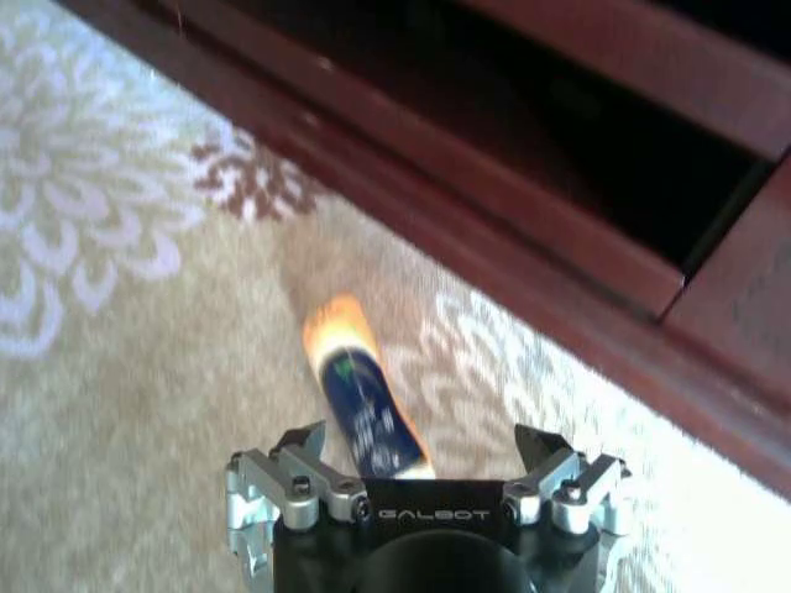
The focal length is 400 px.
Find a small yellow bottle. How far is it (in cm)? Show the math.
Pixel: (355, 391)
Endpoints: (332, 410), (387, 385)
Span in pixels = √((387 - 332)² + (410 - 385)²) = 60 px
Physical span ≈ 5.2 cm
Distance = focal length × physical span / span in pixels = 400 × 5.2 / 60 = 34.7 cm
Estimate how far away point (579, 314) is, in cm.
46.8
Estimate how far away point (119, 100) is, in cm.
58.5
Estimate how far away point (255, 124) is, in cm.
58.8
